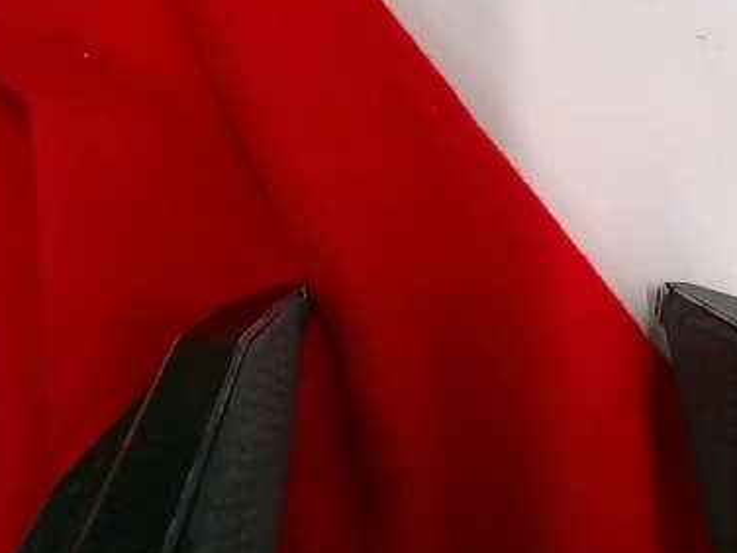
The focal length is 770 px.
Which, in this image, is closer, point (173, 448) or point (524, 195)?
point (173, 448)

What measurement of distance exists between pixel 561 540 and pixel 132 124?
73 millimetres

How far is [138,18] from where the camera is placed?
10.5cm

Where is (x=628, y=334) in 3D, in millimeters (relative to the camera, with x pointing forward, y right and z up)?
(94, 32, -7)

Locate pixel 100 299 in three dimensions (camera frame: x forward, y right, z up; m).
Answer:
(0.099, -0.033, -0.003)

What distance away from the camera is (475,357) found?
92 millimetres

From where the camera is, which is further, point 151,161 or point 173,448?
point 151,161

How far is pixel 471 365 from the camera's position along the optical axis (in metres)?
0.092

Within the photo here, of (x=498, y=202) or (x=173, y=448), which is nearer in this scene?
(x=173, y=448)

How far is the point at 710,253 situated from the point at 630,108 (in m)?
0.023

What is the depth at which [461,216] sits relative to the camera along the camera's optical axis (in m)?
0.096

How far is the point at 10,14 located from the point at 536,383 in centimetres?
8.3

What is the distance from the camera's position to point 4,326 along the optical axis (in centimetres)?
10.0

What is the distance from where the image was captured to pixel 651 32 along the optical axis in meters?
0.108

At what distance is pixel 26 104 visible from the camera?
4.03 inches

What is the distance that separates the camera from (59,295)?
9.8cm

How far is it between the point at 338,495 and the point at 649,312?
44mm

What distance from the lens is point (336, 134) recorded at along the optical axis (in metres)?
0.099

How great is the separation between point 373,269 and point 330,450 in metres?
0.023

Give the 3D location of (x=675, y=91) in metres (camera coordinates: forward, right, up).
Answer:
(0.105, 0.044, 0.026)

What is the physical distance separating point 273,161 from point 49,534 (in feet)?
0.165
